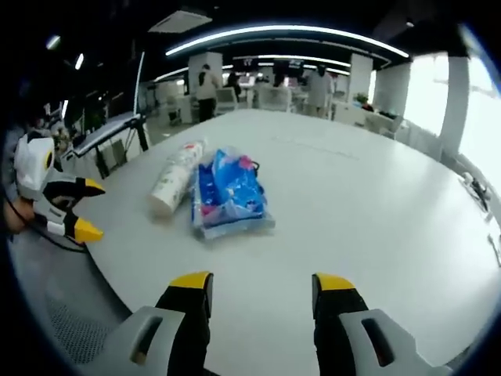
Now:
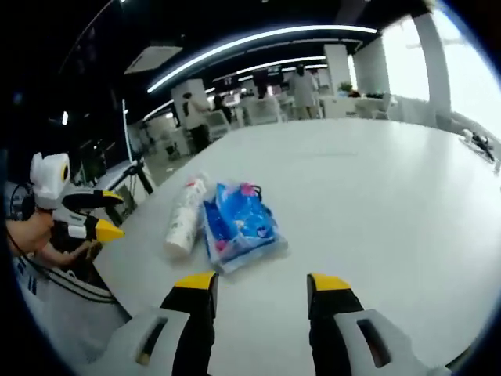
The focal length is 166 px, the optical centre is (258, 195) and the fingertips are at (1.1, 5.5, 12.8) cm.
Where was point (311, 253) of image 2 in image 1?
[297, 237]
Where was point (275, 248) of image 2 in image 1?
[261, 225]
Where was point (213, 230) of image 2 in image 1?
[202, 194]
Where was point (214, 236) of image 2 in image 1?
[202, 200]
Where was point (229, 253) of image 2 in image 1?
[214, 219]
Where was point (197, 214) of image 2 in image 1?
[190, 175]
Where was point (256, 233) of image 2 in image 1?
[246, 206]
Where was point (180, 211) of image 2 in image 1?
[173, 169]
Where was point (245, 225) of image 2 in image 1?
[236, 196]
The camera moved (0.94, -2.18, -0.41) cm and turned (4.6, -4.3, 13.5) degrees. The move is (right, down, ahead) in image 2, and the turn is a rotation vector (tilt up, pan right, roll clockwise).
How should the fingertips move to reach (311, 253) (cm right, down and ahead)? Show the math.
In image 1: (297, 237)
Lens distortion: too large to triangulate
Estimated depth ≈ 22.6 cm
Right of the camera ≈ 7.9 cm
Down from the camera ≈ 8.6 cm
From the fingertips = (right, down, depth) - fingertips = (7.9, 8.6, 22.6) - (1.1, 5.5, 12.8) = (6.8, 3.1, 9.8) cm
If I closed now, would that point be between the fingertips? no
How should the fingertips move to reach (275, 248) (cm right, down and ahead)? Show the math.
In image 1: (261, 225)
Lens distortion: too large to triangulate
Estimated depth ≈ 23.4 cm
Right of the camera ≈ 2.5 cm
Down from the camera ≈ 7.9 cm
From the fingertips = (right, down, depth) - fingertips = (2.5, 7.9, 23.4) - (1.1, 5.5, 12.8) = (1.4, 2.4, 10.6) cm
If I closed now, would that point be between the fingertips? no
